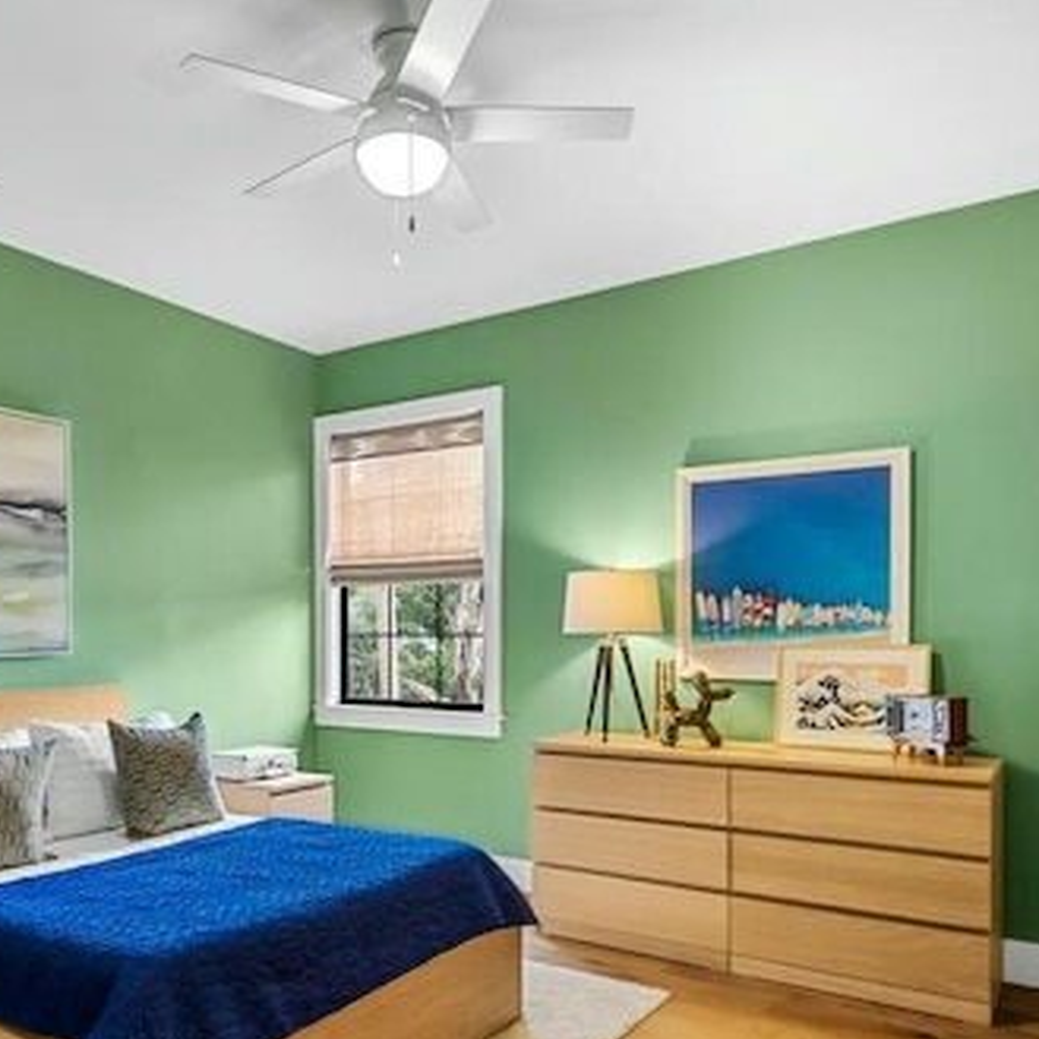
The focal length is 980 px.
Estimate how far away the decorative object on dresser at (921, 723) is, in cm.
336.5
